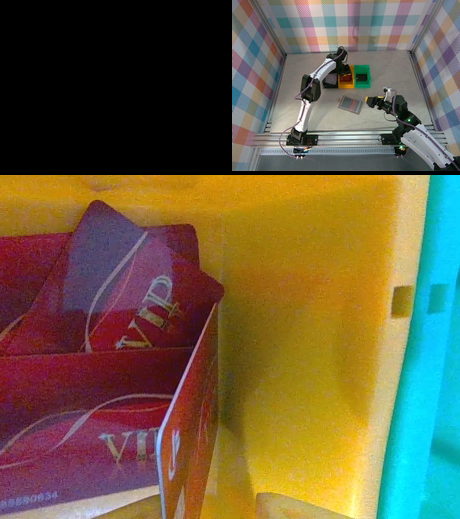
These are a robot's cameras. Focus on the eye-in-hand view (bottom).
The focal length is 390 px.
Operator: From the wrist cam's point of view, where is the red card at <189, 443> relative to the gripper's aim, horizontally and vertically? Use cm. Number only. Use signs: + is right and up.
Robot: (-0.6, +1.2)
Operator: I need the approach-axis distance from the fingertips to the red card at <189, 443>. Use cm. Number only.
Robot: 1.0
